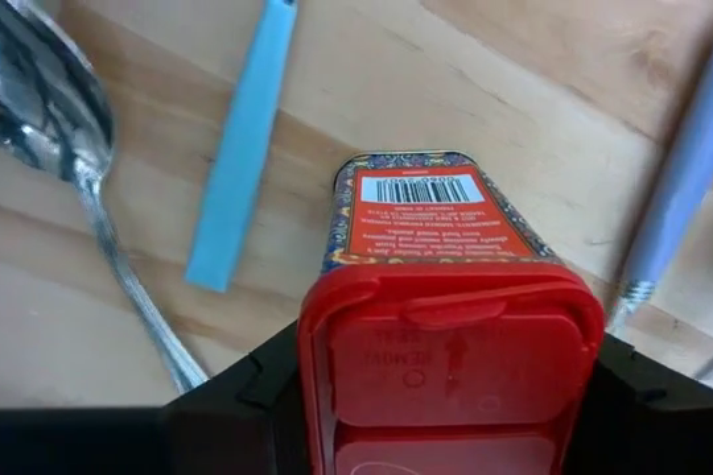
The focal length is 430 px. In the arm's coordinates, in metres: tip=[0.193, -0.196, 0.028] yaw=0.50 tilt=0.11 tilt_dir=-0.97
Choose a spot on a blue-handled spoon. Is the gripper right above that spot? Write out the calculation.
Blue-handled spoon: pixel (244, 145)
Spot straight below the gripper: (425, 316)
Offset right in the picture: about -0.051 m
Offset up in the picture: about 0.036 m
Picture right, in the arm's axes = (cos(yaw), sin(yaw)) = (cos(0.50), sin(0.50)) = (0.878, 0.479)
Picture up, in the arm's axes = (-sin(yaw), cos(yaw)) = (-0.479, 0.878)
Move = offset right * picture right + offset up * picture up = -0.051 * (0.878, 0.479) + 0.036 * (-0.479, 0.878) = (-0.062, 0.007) m
Target = tip + move = (0.193, -0.196) + (-0.062, 0.007) = (0.131, -0.189) m
Distance to move = sqrt((-0.062)^2 + 0.007^2) = 0.062 m
Lined up (within 0.02 m)? 0.062 >= 0.02, so no
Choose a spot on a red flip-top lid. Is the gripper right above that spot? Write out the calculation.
Red flip-top lid: pixel (437, 329)
Spot straight below the gripper: (425, 316)
Offset right in the picture: about -0.003 m
Offset up in the picture: about 0.027 m, ignoring height (the point only appears below the landing spot because of the viewpoint)
Picture right, in the arm's axes = (cos(yaw), sin(yaw)) = (cos(0.50), sin(0.50)) = (0.878, 0.479)
Picture up, in the arm's axes = (-sin(yaw), cos(yaw)) = (-0.479, 0.878)
Move = offset right * picture right + offset up * picture up = -0.003 * (0.878, 0.479) + 0.027 * (-0.479, 0.878) = (-0.016, 0.022) m
Target = tip + move = (0.193, -0.196) + (-0.016, 0.022) = (0.177, -0.174) m
Distance to move = sqrt((-0.016)^2 + 0.022^2) = 0.027 m
Lined up (within 0.02 m)? 0.027 >= 0.02, so no
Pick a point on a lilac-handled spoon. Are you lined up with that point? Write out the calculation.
Lilac-handled spoon: pixel (699, 145)
Spot straight below the gripper: (425, 316)
Offset right in the picture: about 0.084 m
Offset up in the picture: about 0.035 m
Picture right, in the arm's axes = (cos(yaw), sin(yaw)) = (cos(0.50), sin(0.50)) = (0.878, 0.479)
Picture up, in the arm's axes = (-sin(yaw), cos(yaw)) = (-0.479, 0.878)
Move = offset right * picture right + offset up * picture up = 0.084 * (0.878, 0.479) + 0.035 * (-0.479, 0.878) = (0.057, 0.071) m
Target = tip + move = (0.193, -0.196) + (0.057, 0.071) = (0.250, -0.125) m
Distance to move = sqrt(0.057^2 + 0.071^2) = 0.091 m
Lined up (within 0.02 m)? 0.091 >= 0.02, so no
